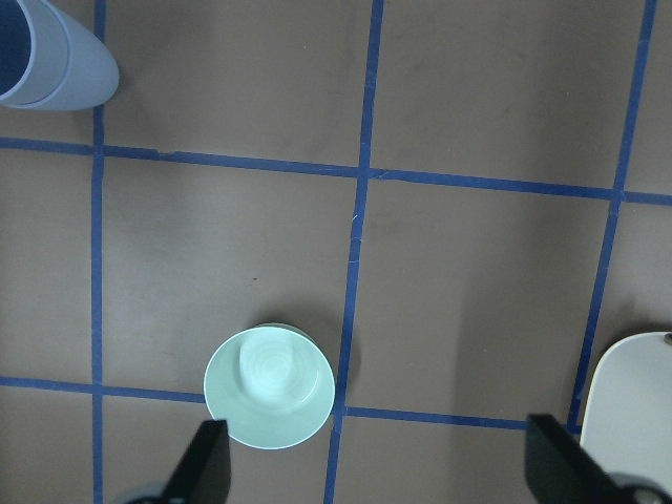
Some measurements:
Camera distance of the point at (490, 128), in inches? Reply in plain English. 17.4 inches or so.
What's the distance between the point at (269, 267) and the point at (58, 310), in inches? Reply in plain English. Around 8.4 inches.
what's the real distance the point at (606, 457) to the point at (490, 128)
I need it in inches. Reply in plain English. I'd say 13.9 inches.
Please report the distance between the lens and the point at (201, 148). I need it in inches. Reply in plain English. Approximately 17.6 inches.
